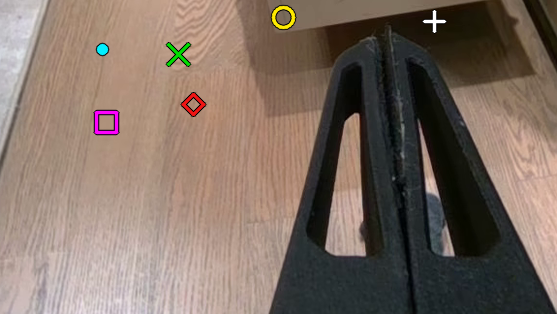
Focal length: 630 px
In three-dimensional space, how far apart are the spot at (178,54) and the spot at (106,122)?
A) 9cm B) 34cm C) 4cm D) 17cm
D
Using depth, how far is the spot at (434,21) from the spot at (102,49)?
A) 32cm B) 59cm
B
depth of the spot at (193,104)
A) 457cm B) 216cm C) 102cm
C
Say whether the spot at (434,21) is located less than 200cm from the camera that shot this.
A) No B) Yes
B
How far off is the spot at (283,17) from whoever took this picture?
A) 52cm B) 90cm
B
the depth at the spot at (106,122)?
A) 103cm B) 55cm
A
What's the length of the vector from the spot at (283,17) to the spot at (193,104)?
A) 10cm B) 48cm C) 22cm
C
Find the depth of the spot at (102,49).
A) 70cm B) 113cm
B
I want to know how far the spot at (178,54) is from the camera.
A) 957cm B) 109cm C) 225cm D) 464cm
B
